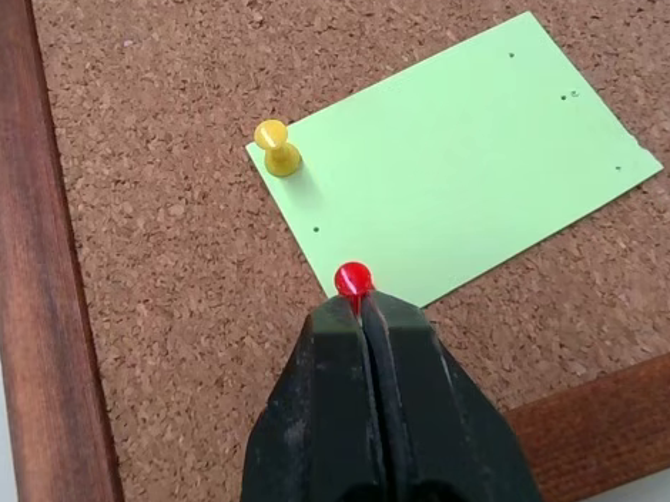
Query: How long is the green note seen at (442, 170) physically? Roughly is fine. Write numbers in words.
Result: eight centimetres
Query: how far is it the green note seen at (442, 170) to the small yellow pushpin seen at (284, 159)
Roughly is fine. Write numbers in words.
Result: three centimetres
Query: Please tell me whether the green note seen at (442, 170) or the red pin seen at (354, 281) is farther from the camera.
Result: the green note
